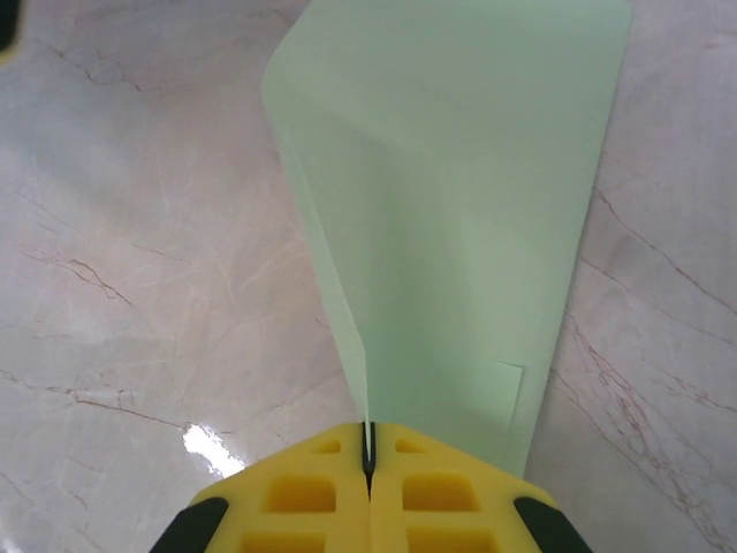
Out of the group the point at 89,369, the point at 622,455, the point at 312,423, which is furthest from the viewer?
the point at 89,369

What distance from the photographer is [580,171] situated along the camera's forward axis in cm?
10.9

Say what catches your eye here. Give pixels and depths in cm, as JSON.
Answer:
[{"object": "green paper", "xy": [461, 207], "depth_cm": 11.3}]

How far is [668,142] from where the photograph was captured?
0.10m

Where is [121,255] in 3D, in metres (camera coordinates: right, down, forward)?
(-0.077, -0.007, 0.144)

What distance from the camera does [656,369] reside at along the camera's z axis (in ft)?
0.30

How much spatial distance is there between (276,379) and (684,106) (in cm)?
11.9

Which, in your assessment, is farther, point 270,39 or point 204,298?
point 270,39

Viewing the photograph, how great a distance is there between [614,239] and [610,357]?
27 mm

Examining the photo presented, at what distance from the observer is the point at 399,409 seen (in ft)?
0.34

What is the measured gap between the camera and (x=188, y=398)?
4.81 inches

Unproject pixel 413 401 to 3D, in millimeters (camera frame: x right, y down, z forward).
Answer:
(12, 28, 104)

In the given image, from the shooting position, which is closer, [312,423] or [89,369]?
[312,423]

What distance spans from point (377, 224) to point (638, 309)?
0.209ft

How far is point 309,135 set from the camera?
0.445 ft

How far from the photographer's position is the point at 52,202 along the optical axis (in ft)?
0.53

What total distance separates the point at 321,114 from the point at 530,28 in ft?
0.20

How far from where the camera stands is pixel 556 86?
11.6 centimetres
